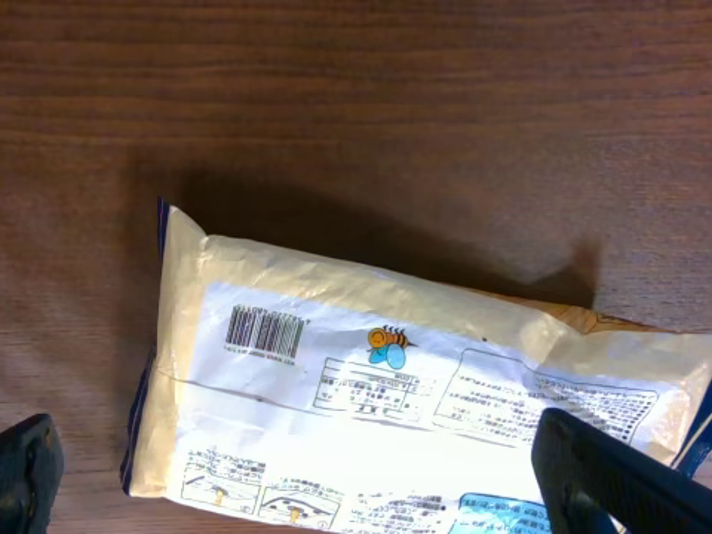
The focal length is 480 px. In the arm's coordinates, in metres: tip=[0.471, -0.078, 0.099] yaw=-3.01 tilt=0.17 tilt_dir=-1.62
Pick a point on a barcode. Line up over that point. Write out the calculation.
Barcode: at (264, 331)
Spot straight below the gripper: (293, 309)
Error right in the image: about -0.010 m
Error up in the image: about -0.008 m
Image right, in the arm's axes = (cos(yaw), sin(yaw)) = (cos(-3.01), sin(-3.01)) = (-0.991, -0.131)
Image up, in the arm's axes = (-sin(yaw), cos(yaw)) = (0.131, -0.991)
Move = error right * image right + error up * image up = -0.010 * (-0.991, -0.131) + (-0.008) * (0.131, -0.991) = (0.009, 0.009) m
Target = tip + move = (0.471, -0.078) + (0.009, 0.009) = (0.480, -0.069) m
Distance to move = sqrt(0.009^2 + 0.009^2) = 0.013 m
Lined up before moving (within 0.02 m)? 0.013 < 0.02, so yes
